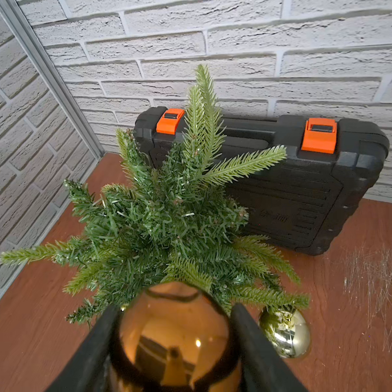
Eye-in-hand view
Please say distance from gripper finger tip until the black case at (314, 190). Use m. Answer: 0.303m.
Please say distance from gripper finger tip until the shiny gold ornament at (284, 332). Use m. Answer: 0.208m.
